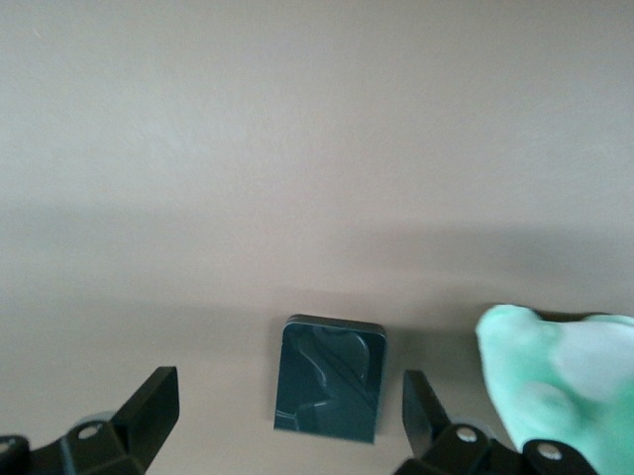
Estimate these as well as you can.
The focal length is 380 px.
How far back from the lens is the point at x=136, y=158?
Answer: 262 mm.
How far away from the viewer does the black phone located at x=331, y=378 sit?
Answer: 257 mm.
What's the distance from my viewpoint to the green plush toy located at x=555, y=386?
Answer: 211 mm.
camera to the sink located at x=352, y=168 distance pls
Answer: Not in frame.
